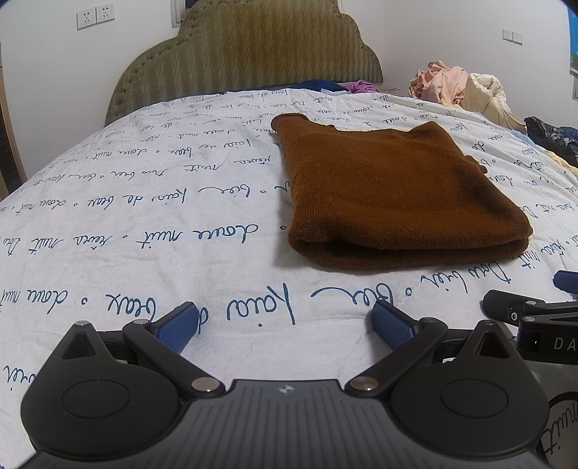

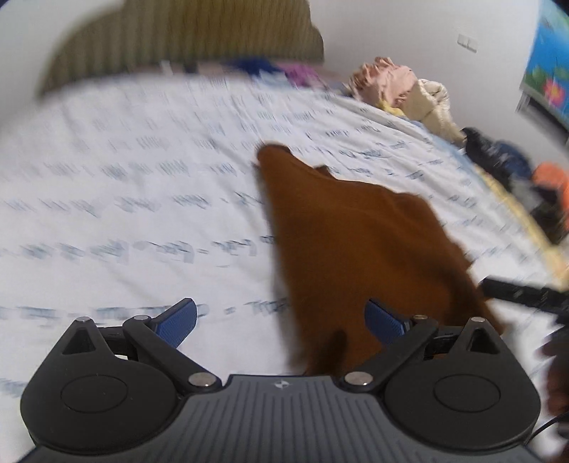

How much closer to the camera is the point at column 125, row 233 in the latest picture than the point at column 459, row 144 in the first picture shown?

15.1 centimetres

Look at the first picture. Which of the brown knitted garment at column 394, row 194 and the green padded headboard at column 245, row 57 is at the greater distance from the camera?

The green padded headboard

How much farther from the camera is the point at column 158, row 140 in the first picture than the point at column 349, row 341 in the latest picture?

20.6 centimetres

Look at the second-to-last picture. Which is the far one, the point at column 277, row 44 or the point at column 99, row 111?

The point at column 277, row 44

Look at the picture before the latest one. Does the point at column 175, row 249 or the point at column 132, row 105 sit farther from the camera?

The point at column 132, row 105

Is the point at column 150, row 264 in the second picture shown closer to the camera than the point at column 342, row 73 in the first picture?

Yes

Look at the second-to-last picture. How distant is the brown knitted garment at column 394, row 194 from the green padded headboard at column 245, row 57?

133.9 centimetres

